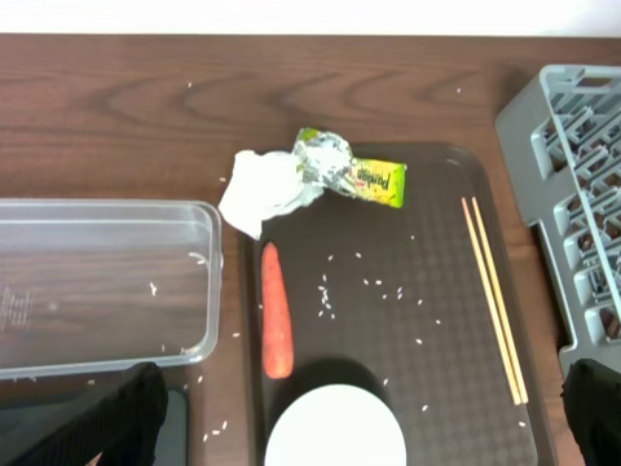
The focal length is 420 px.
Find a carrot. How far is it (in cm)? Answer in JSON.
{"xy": [278, 347], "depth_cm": 39.2}
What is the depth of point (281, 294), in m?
0.417
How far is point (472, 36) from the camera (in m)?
0.624
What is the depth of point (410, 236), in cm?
48.8
